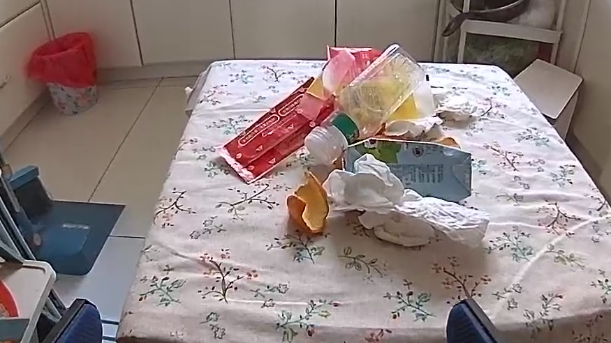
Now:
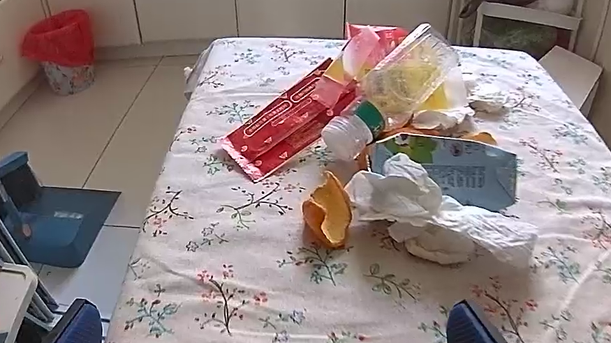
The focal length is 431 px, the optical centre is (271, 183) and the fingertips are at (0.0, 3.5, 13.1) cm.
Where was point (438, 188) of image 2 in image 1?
[400, 183]
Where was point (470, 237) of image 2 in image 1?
[428, 221]
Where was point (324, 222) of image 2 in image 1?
[304, 211]
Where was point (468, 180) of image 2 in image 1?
[428, 176]
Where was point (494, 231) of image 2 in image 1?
[449, 217]
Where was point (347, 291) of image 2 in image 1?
[324, 268]
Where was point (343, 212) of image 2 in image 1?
[321, 205]
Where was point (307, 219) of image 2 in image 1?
[291, 211]
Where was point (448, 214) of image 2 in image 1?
[409, 203]
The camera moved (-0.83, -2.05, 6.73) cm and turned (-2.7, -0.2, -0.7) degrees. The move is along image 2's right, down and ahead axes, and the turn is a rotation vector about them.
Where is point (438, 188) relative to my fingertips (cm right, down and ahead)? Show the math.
Match in image 1: (400, 183)
Lens distortion: too large to triangulate
Depth by eye ≈ 30.1 cm
Right of the camera ≈ 12.3 cm
Down from the camera ≈ 0.4 cm
From the fingertips = (right, down, depth) − fingertips = (12.3, 0.4, 30.1) − (0.0, 3.5, 13.1) = (12.3, -3.1, 17.0) cm
Would the fingertips close on that exact spot? no
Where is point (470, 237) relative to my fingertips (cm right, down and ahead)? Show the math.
Match in image 1: (428, 221)
Lens distortion: too large to triangulate
Depth by eye ≈ 27.6 cm
Right of the camera ≈ 13.9 cm
Down from the camera ≈ 3.8 cm
From the fingertips = (right, down, depth) − fingertips = (13.9, 3.8, 27.6) − (0.0, 3.5, 13.1) = (13.9, 0.3, 14.5) cm
Would the fingertips close on that exact spot? no
